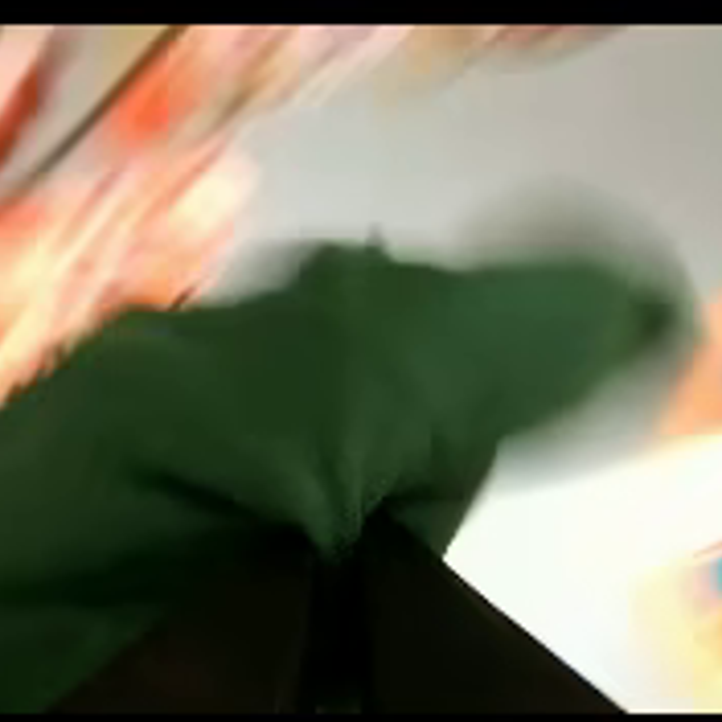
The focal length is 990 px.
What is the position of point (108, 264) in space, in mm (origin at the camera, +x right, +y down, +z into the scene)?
(-103, -39, 399)

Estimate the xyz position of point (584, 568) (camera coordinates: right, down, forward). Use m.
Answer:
(0.081, 0.075, 0.359)

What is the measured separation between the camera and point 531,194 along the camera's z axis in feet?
1.34

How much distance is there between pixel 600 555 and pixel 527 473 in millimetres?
40

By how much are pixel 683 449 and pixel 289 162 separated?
195 millimetres

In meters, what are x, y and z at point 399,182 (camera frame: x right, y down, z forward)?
(0.016, -0.074, 0.411)

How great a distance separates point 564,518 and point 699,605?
0.06 metres

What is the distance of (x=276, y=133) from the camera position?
42.0cm

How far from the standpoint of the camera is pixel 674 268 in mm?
396

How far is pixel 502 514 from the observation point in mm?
364

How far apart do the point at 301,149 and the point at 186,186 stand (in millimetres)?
51

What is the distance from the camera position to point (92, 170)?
1.359ft

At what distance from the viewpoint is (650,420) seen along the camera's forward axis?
37.6cm

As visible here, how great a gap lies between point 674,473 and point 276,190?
0.634ft

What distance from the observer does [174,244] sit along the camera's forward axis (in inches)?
15.81

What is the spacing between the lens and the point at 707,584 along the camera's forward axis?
35.8cm

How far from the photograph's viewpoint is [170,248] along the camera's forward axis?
0.40 m

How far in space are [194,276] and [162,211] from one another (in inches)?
1.33
